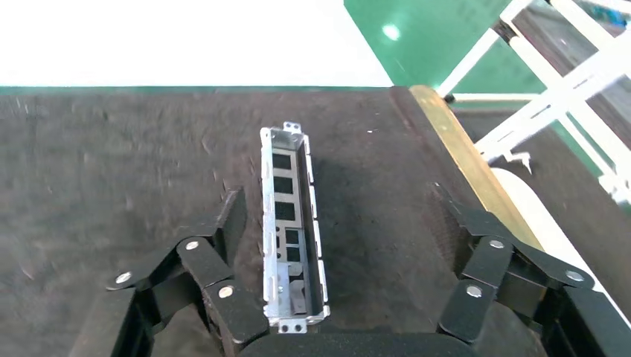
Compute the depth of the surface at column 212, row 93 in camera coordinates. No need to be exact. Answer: Roughly 10 in.
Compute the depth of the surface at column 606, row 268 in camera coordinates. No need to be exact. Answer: Roughly 40 in.
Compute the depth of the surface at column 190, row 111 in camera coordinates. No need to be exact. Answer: Roughly 9 in.
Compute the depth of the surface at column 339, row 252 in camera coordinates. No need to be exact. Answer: Roughly 8 in.
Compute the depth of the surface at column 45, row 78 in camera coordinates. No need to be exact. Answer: Roughly 9 in.
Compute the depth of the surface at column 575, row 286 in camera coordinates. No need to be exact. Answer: Roughly 4 in.
